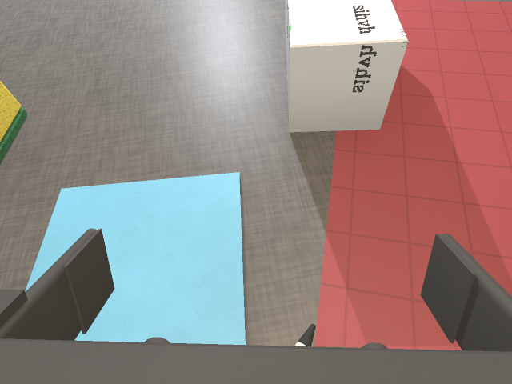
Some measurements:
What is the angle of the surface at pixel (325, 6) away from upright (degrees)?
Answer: 90
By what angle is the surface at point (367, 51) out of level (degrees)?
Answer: 90
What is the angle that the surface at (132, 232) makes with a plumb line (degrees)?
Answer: 90
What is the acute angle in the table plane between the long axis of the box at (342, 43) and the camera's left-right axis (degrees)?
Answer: 88
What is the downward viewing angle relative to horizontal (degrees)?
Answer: 55
